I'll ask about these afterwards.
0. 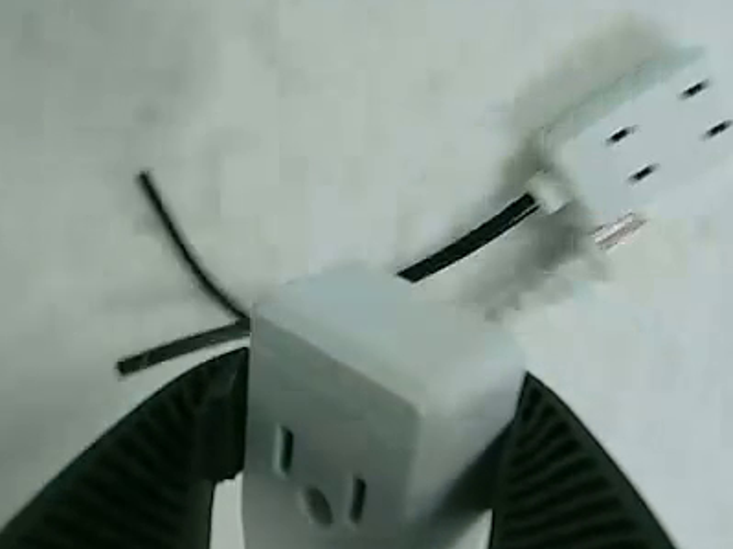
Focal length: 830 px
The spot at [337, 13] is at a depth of 9 inches.
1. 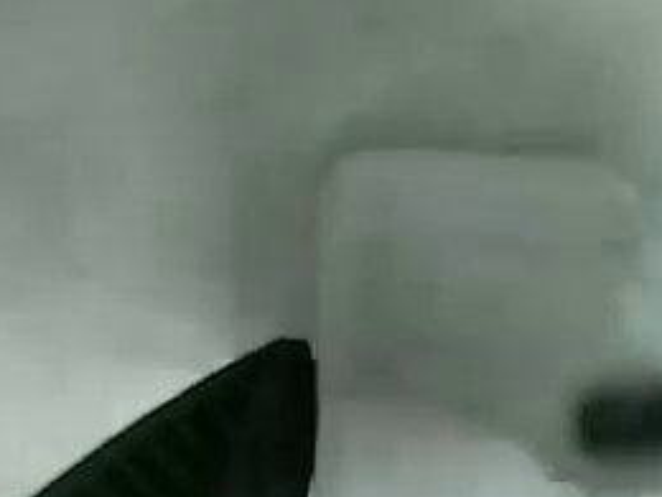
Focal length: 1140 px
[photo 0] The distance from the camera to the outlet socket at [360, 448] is 4 inches.
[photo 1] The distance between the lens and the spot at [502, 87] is 5 inches.
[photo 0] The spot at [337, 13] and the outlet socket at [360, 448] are 6 inches apart.
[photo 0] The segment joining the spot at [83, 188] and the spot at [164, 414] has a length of 6 inches.
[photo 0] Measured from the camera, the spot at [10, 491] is 10 inches away.
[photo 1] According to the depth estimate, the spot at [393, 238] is 4 inches from the camera.
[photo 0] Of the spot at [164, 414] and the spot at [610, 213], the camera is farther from the spot at [610, 213].
